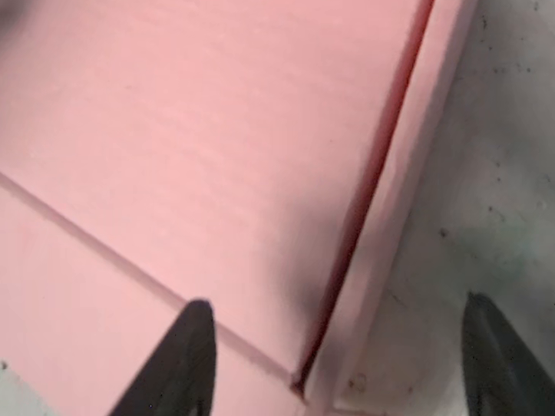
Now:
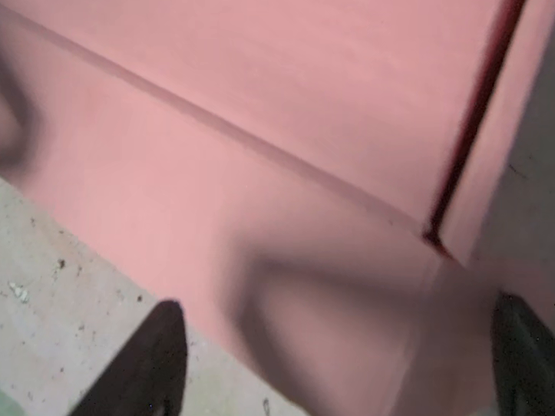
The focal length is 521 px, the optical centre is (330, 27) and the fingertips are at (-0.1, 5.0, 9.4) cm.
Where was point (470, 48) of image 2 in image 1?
[333, 227]
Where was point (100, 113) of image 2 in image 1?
[32, 249]
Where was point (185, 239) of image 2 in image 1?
[98, 375]
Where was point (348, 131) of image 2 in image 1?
[237, 290]
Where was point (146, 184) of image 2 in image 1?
[72, 320]
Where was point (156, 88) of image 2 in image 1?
[82, 233]
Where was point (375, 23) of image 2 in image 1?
[262, 197]
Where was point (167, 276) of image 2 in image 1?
[88, 405]
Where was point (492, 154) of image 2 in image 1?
[345, 318]
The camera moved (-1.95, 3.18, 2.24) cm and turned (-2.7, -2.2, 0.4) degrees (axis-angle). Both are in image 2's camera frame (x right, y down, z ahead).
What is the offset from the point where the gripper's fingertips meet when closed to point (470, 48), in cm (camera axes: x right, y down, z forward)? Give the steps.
In image 1: (333, 227)
Lens distortion: small, but non-square pixels can throw off triangulation
Estimated depth ≈ 9.1 cm
Right of the camera = (x - centre x) × depth / focal length = (470 - 330) × 9.1 / 521 = 2.4 cm
Down from the camera = (y - centre y) × depth / focal length = (48 - 27) × 9.1 / 521 = 0.4 cm
From the fingertips = (right, down, depth) - fingertips = (2.4, 0.4, 9.1) - (-0.1, 5.0, 9.4) = (2.5, -4.6, -0.3) cm
Between the fingers? no
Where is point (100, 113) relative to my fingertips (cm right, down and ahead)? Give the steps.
In image 1: (32, 249)
Lens distortion: small, but non-square pixels can throw off triangulation
Estimated depth ≈ 12.6 cm
Right of the camera ≈ -5.6 cm
Down from the camera ≈ 1.9 cm
From the fingertips = (right, down, depth) - fingertips = (-5.6, 1.9, 12.6) - (-0.1, 5.0, 9.4) = (-5.5, -3.1, 3.2) cm
Between the fingers? no
